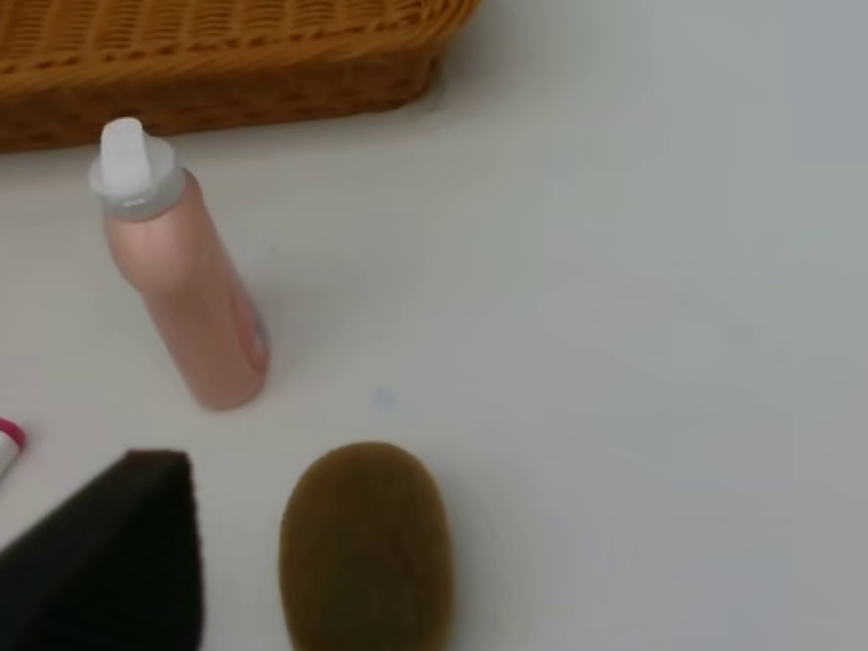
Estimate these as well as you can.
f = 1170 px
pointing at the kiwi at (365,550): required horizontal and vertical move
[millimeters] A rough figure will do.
Left 58 millimeters and down 164 millimeters
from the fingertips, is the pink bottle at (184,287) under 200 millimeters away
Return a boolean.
False
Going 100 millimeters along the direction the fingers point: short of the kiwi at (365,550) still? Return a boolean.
True
